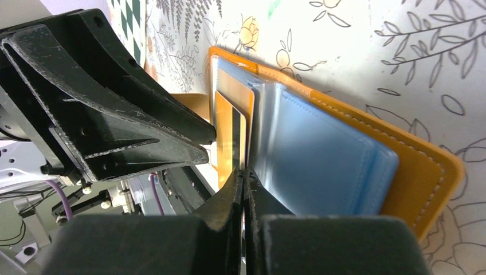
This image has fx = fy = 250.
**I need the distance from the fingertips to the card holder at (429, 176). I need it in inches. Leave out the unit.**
3.7

